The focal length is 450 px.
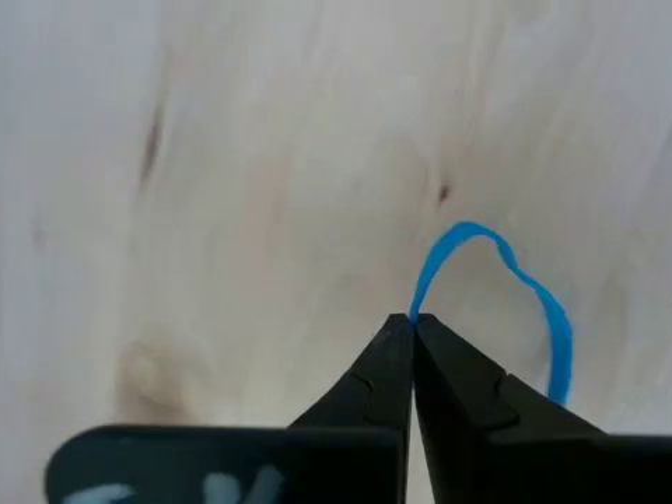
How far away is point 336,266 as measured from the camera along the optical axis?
132 millimetres

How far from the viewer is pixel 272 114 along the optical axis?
0.126 metres

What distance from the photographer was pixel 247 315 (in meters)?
0.141

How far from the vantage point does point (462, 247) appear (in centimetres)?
12.4

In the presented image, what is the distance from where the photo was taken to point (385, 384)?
0.227ft

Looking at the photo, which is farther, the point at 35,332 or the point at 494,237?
the point at 35,332

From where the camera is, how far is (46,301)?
0.155m

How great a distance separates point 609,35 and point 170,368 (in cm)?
15.7

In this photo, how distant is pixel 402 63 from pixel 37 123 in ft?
0.365

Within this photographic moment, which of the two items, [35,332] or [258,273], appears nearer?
[258,273]

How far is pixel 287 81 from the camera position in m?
0.124

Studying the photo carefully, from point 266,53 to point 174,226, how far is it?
5.7cm

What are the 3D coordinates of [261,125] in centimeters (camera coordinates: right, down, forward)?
(-2.1, -3.5, 12.8)

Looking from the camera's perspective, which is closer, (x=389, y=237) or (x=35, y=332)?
(x=389, y=237)

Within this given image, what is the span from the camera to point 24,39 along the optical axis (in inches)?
5.36

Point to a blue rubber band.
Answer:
(518, 303)

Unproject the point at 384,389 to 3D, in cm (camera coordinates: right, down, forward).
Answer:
(0.7, 2.1, 6.7)
